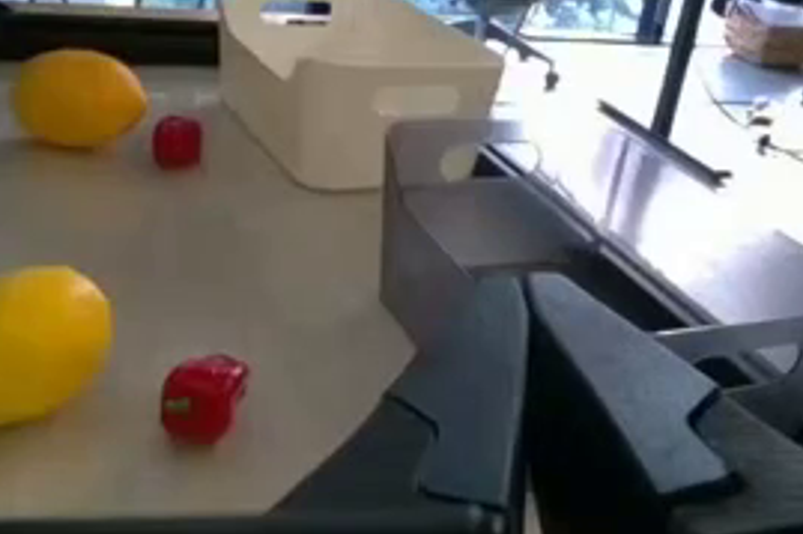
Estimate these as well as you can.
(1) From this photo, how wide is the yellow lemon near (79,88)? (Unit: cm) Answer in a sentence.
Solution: Side to side, the width of the yellow lemon near (79,88) is about 7.3 centimetres.
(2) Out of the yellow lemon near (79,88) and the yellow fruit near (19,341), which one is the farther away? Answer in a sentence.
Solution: Of the pair the yellow lemon near (79,88) and the yellow fruit near (19,341), the one farther out is the yellow lemon.
